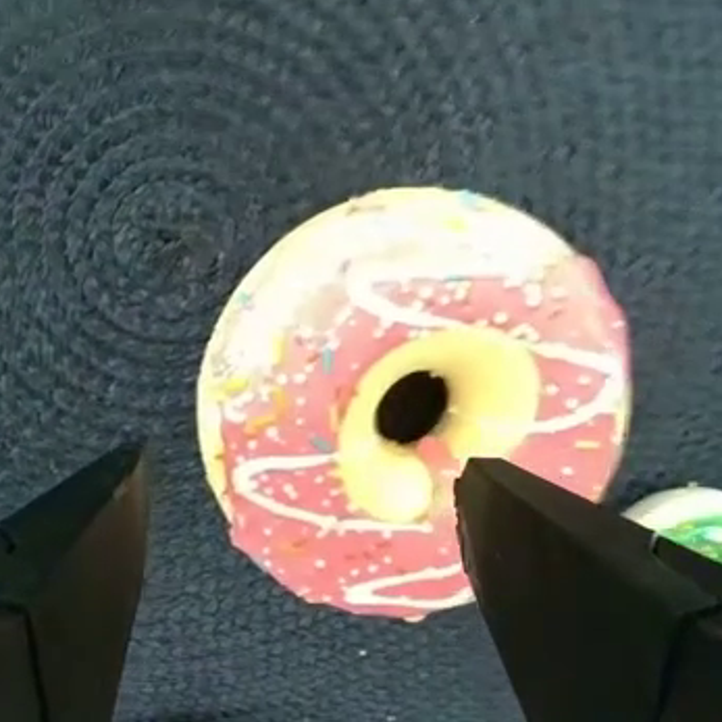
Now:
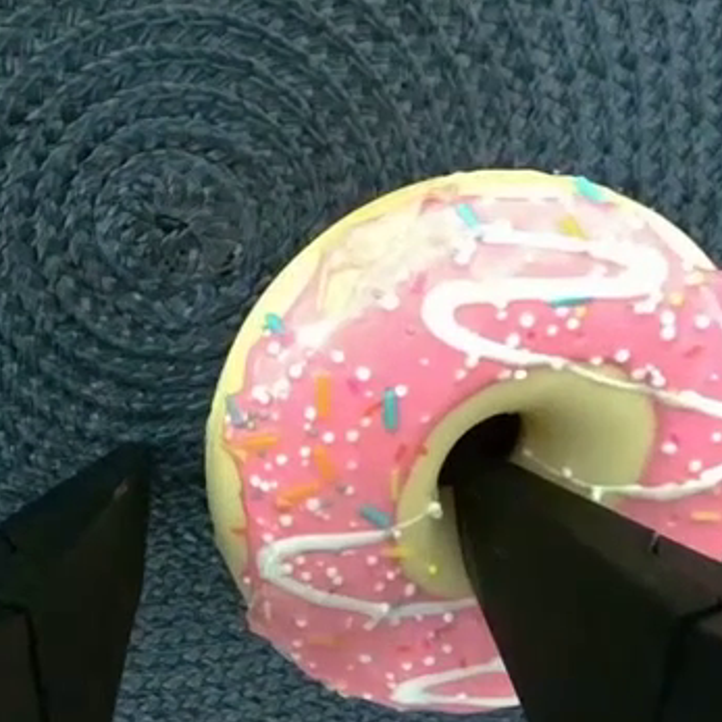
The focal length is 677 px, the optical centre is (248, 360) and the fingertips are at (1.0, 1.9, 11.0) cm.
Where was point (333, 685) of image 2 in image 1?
[300, 591]
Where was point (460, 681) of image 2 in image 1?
[400, 586]
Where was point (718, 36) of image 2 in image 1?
[584, 88]
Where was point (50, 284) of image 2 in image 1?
[79, 283]
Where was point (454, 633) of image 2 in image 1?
[392, 548]
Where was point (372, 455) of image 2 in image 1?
[315, 394]
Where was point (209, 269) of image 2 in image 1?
[199, 271]
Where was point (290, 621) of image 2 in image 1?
[259, 530]
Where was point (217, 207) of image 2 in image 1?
[203, 224]
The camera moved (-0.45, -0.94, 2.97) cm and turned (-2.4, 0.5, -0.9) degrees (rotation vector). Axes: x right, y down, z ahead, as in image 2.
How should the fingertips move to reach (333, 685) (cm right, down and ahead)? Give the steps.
In image 1: (300, 591)
Lens distortion: small
Corrected for the turn = (300, 591) rotated by (2.4, -0.5, 0.9) degrees = (290, 560)
Shift in y = 560 - 685 = -125 px
Pixels from centre = 560 - 360 = 200 px
Depth = (focal length * move down - pixels from centre * move ahead) / shift = (677 * (-0.94) - 200 * 2.97) / (-125) = (-636.38 - 594) / (-125) = -1230.38 / (-125) = 9.8 cm
Right of the camera = (x - centre x) * depth / focal length = (333 - 248) * 9.8 / 677 = 1.2 cm
Down from the camera = (y - centre y) * depth / focal length = (685 - 360) * 9.8 / 677 = 4.7 cm
Offset = (right, down, depth) - fingertips = (1.2, 4.7, 9.8) - (1.0, 1.9, 11.0) = (0.2, 2.8, -1.2) cm
Between the fingers? no
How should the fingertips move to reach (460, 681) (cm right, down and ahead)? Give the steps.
In image 1: (400, 586)
Lens distortion: small
Corrected for the turn = (400, 586) rotated by (2.4, -0.5, 0.9) degrees = (389, 557)
Shift in y = 557 - 681 = -124 px
Pixels from centre = 557 - 360 = 197 px
Depth = (focal length * move down - pixels from centre * move ahead) / shift = (677 * (-0.94) - 197 * 2.97) / (-124) = (-636.38 - 585.09) / (-124) = -1221.47 / (-124) = 9.9 cm
Right of the camera = (x - centre x) * depth / focal length = (460 - 248) * 9.9 / 677 = 3.1 cm
Down from the camera = (y - centre y) * depth / focal length = (681 - 360) * 9.9 / 677 = 4.7 cm
Offset = (right, down, depth) - fingertips = (3.1, 4.7, 9.9) - (1.0, 1.9, 11.0) = (2.1, 2.8, -1.1) cm
Between the fingers? no
